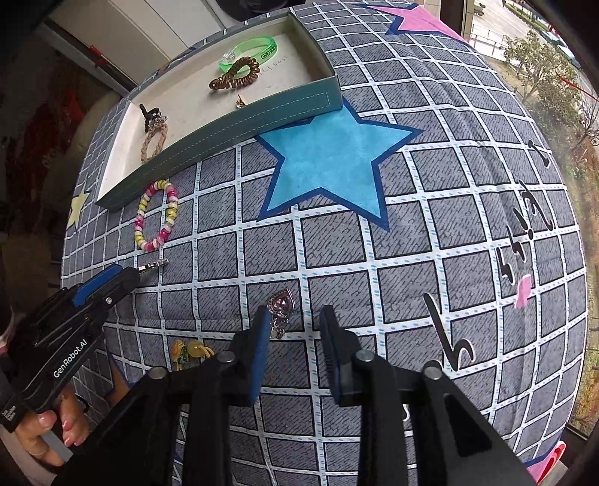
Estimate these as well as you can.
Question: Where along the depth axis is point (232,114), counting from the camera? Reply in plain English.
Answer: The depth is 14.5 cm.

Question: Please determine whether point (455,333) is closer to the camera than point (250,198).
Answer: yes

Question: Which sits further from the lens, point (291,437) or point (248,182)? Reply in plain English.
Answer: The more distant is point (248,182).

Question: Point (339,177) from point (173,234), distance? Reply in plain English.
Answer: About 14.7 cm apart.

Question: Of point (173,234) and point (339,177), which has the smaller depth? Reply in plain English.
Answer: Should be point (339,177).

